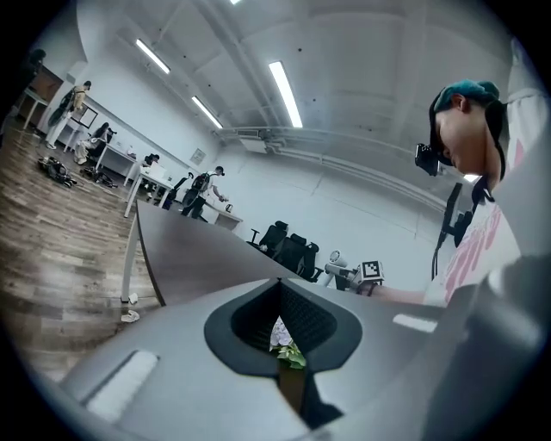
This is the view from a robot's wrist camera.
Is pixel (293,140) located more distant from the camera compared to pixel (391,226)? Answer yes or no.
yes
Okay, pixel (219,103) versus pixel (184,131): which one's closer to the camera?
pixel (219,103)
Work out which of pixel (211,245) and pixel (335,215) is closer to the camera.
pixel (211,245)
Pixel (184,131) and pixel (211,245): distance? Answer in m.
5.25 metres
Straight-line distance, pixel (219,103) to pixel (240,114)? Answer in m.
0.80 metres
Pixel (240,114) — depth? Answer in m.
3.31 metres
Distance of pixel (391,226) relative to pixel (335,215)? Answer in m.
1.27 metres
